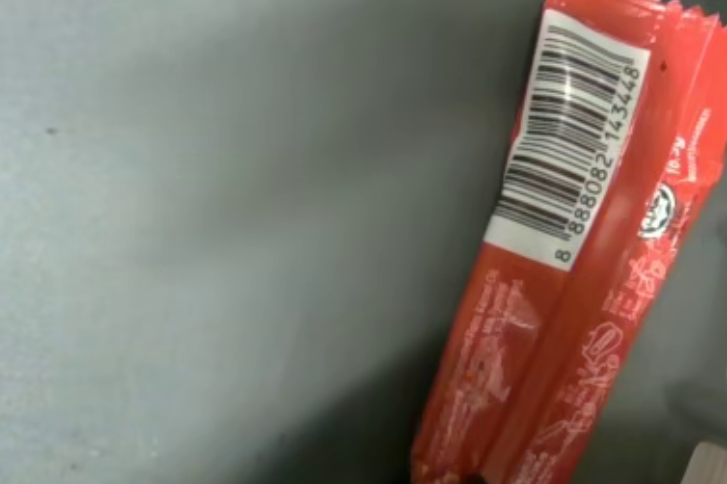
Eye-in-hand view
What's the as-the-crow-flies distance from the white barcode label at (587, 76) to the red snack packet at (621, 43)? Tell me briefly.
Approximately 0.006 m.

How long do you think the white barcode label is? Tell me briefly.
Probably 0.033 m.

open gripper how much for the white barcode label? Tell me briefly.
Just about 0.015 m.

